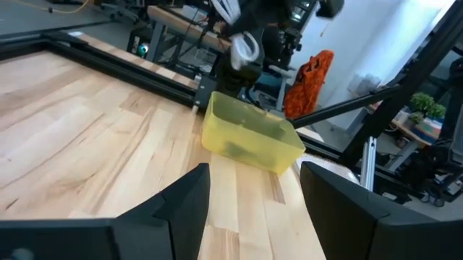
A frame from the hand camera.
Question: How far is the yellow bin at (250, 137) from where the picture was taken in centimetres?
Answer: Close to 39.1 cm.

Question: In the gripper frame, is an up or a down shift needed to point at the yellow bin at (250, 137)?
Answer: The gripper should go down.

